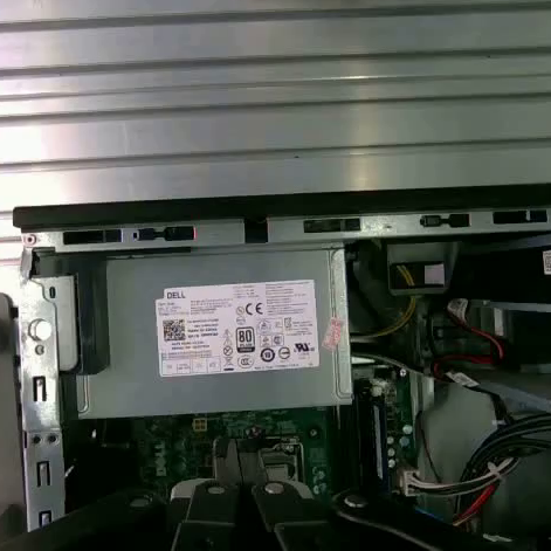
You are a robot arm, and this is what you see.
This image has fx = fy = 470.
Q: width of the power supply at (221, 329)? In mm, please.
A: roughly 108 mm
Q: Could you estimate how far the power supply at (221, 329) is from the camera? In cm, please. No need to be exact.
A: roughly 22 cm
